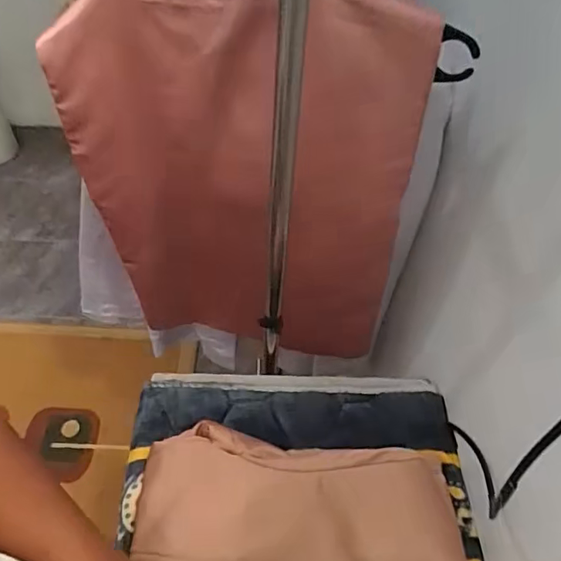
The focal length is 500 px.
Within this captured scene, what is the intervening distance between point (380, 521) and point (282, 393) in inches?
8.02

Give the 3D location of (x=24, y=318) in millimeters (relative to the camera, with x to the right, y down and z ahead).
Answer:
(-955, 142, 1818)

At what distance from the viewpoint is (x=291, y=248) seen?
725 mm

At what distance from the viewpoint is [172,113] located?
0.595 metres

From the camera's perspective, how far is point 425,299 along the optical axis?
2.821 feet

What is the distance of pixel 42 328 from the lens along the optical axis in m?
1.815

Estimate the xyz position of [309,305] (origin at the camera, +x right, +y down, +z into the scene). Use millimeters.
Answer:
(43, 41, 794)

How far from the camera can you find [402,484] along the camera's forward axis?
544mm

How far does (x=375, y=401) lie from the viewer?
67.7 cm

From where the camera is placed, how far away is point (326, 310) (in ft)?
2.618

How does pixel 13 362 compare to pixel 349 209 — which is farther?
pixel 13 362

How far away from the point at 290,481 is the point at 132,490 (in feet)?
0.623

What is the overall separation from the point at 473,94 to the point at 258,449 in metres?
0.564

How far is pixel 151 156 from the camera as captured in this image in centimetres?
62.8

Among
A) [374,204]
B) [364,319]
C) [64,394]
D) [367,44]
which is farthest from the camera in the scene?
[64,394]

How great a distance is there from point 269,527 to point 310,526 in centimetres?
4.3

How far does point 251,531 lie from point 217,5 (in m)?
0.544

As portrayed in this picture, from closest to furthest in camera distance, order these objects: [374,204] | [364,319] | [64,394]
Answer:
1. [374,204]
2. [364,319]
3. [64,394]

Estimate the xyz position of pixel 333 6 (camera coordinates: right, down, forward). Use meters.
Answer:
(0.049, -0.258, 0.487)

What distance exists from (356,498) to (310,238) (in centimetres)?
34.1

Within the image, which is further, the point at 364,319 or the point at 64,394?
the point at 64,394

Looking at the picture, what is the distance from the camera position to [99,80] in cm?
59.6
